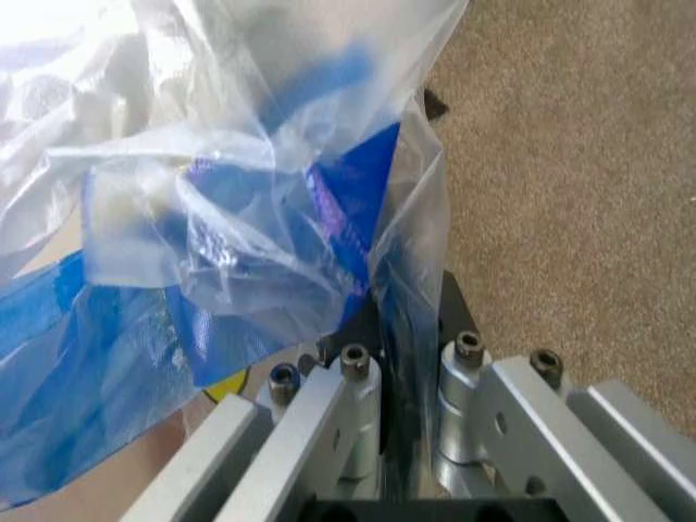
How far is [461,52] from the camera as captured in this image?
450 mm

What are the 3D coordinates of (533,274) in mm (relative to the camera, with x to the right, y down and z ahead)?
(193, 7, 357)

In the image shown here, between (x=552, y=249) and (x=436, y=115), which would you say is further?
(x=436, y=115)

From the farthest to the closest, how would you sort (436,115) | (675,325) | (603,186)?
(436,115)
(603,186)
(675,325)

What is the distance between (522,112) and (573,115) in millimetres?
51

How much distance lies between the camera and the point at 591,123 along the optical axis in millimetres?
354

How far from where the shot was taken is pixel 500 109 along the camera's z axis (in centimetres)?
40.8

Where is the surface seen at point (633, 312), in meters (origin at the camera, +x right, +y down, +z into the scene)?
(0.250, 0.030, 0.300)

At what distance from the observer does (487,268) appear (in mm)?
383

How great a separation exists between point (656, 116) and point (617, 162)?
4.3 centimetres

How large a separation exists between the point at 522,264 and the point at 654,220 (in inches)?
4.32

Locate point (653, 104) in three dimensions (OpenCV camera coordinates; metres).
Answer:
(0.291, -0.114, 0.327)

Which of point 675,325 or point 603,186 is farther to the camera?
point 603,186

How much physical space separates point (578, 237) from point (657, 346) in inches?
3.67

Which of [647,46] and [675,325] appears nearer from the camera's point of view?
[675,325]

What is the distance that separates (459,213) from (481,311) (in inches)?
3.57

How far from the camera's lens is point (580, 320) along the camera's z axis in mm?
324

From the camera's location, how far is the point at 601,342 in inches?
12.19

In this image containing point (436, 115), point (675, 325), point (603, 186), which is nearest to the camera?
point (675, 325)

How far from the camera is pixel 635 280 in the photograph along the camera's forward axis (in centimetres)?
30.5

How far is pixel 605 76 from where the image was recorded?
1.164 ft

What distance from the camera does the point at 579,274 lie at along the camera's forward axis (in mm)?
332

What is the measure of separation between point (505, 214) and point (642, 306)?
135mm
